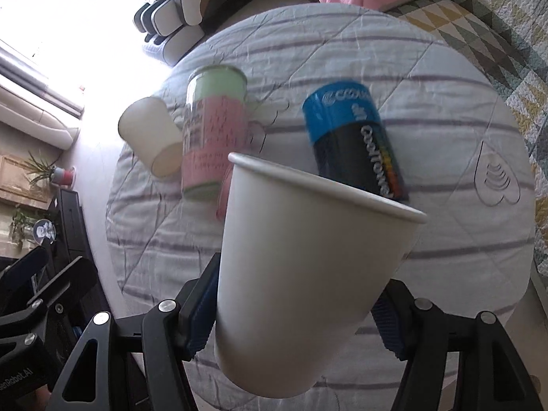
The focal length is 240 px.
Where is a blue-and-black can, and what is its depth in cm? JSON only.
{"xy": [347, 131], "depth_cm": 16.6}
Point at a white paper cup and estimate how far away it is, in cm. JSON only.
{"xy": [312, 249], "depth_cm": 6.5}
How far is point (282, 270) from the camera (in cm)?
6.9
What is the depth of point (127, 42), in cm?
167.1
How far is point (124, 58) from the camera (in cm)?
163.2
